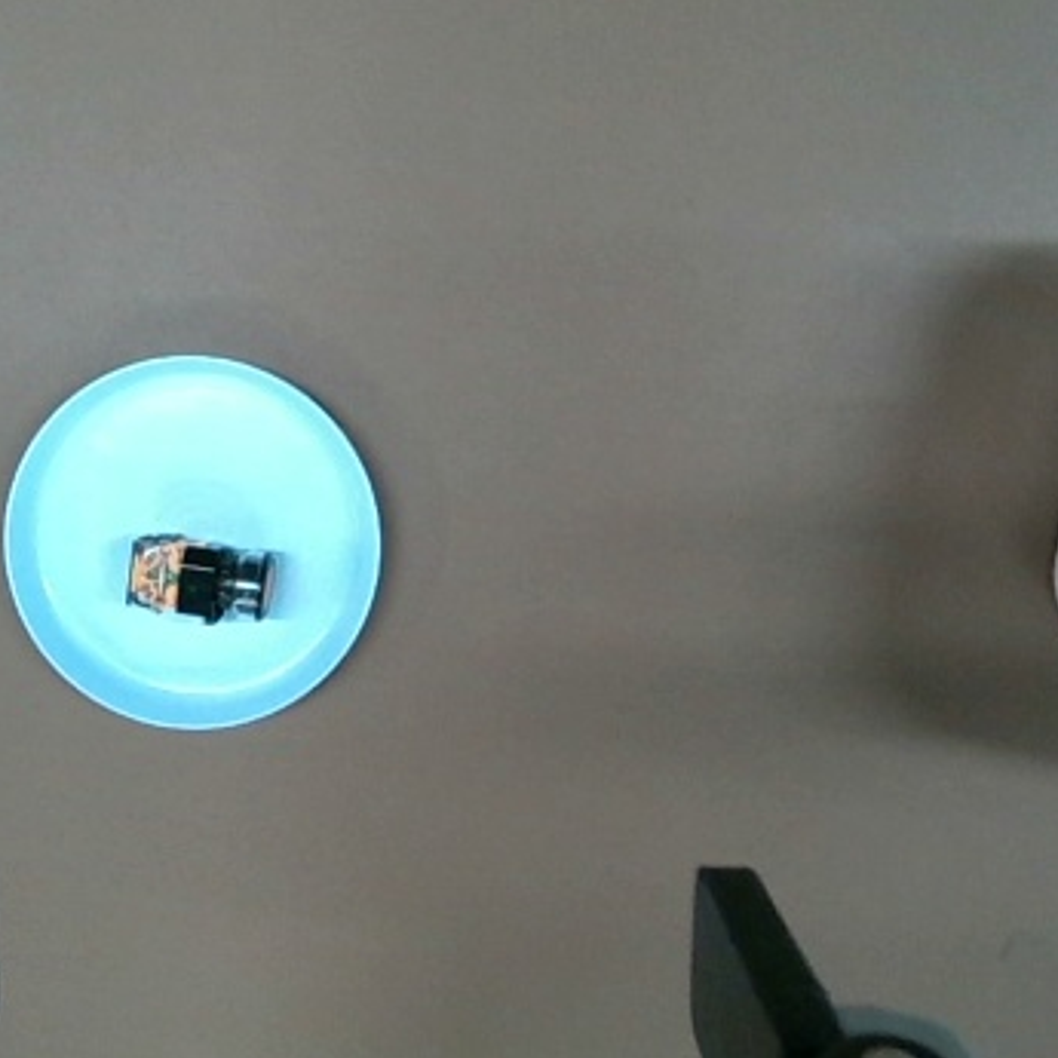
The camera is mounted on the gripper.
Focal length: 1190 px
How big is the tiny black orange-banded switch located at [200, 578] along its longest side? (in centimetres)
Somewhere around 7.0 centimetres.

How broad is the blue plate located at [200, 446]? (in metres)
I'd put it at 0.187 metres.

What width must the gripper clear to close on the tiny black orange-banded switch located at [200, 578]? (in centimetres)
I'd say 3.5 centimetres.

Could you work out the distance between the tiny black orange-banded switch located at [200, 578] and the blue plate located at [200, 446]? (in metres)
Approximately 0.068 metres.

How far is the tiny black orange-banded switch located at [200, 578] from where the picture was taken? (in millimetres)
Somewhere near 573 millimetres.

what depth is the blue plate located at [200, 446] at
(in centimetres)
Roughly 59.4 centimetres.

